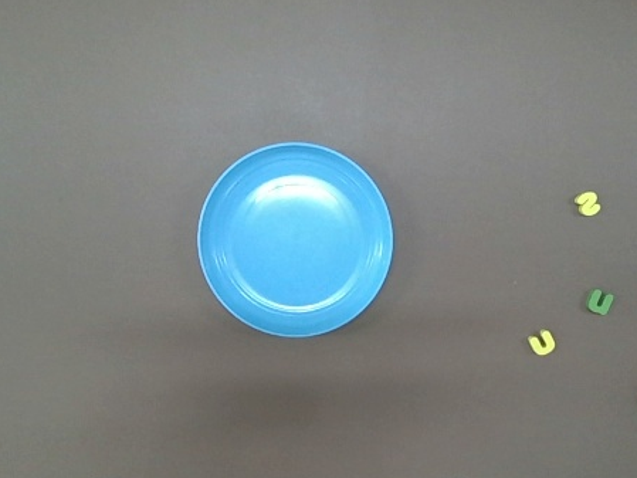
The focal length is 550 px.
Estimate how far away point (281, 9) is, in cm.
54.8
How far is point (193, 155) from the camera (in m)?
0.568
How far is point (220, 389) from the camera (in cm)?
60.4
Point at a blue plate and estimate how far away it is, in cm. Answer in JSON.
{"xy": [295, 227], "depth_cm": 57.3}
